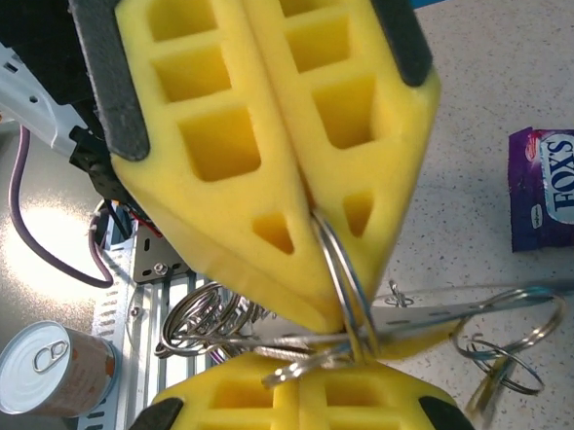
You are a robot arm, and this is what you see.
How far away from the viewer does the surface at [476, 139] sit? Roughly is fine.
0.41 meters.

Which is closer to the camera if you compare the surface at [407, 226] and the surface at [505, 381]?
The surface at [505, 381].

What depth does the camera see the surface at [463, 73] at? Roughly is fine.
0.46 meters.

